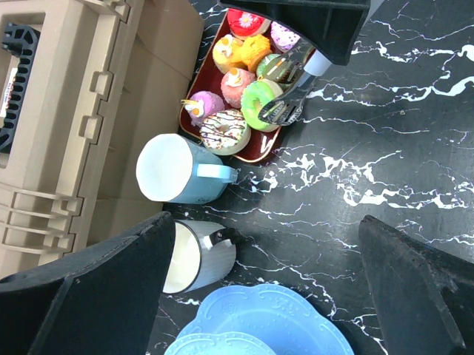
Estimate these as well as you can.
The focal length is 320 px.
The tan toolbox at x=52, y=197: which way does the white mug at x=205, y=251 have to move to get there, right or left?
left
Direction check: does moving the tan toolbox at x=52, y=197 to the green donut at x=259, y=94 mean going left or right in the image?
right
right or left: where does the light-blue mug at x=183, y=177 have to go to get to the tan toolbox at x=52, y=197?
left
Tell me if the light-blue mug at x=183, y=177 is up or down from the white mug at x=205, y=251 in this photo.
up
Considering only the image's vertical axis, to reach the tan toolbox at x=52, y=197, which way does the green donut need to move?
down
